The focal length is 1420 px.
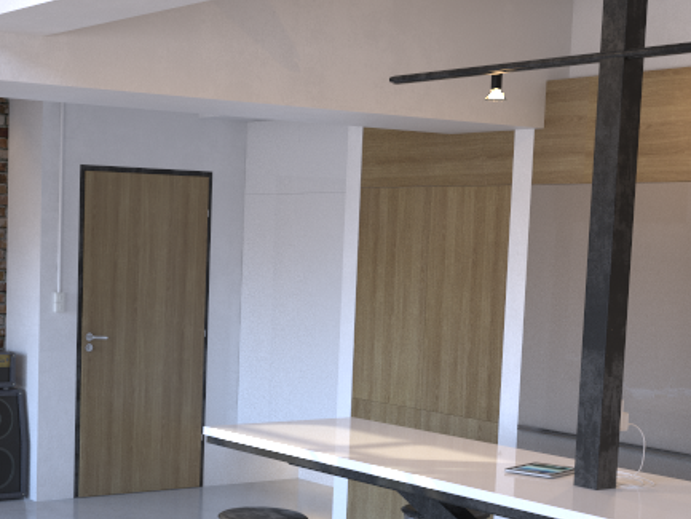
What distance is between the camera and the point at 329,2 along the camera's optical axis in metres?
6.07

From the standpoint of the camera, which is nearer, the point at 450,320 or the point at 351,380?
the point at 450,320

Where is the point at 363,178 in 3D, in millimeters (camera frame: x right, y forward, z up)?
(89, 7901, 440)

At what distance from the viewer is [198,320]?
945 cm

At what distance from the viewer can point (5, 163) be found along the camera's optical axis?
902 centimetres

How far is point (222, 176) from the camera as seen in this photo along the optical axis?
376 inches

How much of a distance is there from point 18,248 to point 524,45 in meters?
3.68

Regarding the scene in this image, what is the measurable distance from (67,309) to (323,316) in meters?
1.61

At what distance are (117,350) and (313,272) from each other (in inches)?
53.4

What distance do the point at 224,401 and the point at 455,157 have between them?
302 cm

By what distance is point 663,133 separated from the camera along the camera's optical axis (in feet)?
21.0

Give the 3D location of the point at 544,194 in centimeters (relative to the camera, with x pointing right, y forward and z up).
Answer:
(93, 690, 30)

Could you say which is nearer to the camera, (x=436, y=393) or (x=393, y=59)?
(x=393, y=59)

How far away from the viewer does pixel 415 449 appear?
5.54m

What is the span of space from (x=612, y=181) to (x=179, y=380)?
5.08 metres

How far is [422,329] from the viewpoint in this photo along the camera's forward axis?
751cm

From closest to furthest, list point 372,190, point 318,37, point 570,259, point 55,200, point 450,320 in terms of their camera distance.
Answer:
point 318,37, point 570,259, point 450,320, point 372,190, point 55,200

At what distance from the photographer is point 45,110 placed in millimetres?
8681

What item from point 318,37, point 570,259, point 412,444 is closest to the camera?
point 412,444

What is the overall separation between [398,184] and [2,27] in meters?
3.10

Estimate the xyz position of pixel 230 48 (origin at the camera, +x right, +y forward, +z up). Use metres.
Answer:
(-0.46, 5.75, 0.84)

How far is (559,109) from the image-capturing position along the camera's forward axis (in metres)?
6.85

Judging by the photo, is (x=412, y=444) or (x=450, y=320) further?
(x=450, y=320)
